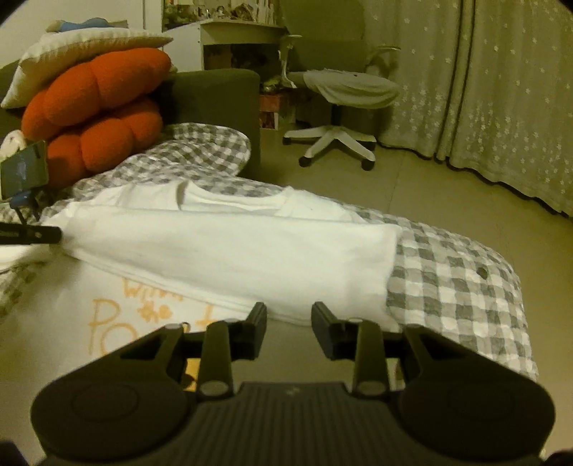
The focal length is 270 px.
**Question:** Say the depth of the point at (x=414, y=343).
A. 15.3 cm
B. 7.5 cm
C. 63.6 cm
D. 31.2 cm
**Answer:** B

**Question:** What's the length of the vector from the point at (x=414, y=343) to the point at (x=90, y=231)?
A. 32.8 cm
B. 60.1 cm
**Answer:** A

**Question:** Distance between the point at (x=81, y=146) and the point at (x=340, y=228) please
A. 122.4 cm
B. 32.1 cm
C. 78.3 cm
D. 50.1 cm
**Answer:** D

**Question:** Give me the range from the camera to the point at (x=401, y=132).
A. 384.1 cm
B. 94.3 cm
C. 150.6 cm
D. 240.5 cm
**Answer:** C

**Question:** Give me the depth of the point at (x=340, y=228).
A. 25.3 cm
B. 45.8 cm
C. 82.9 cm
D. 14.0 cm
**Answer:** A

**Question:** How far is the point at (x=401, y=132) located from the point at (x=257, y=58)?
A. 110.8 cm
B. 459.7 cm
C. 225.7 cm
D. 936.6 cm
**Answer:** A

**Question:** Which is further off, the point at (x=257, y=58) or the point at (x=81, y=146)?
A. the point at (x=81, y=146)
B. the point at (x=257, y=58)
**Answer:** B

